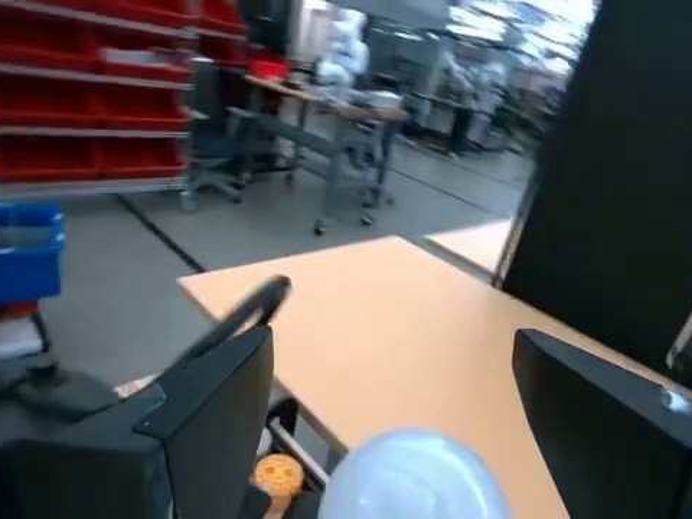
Prompt: please estimate depth for the orange ball at [273, 473]
Response: 58 cm

Prompt: Relative to the camera, is the bulb at [408, 473] farther off than pixel [107, 69]?
Response: no

Prompt: What's the depth to pixel [179, 176]?
Response: 345 cm

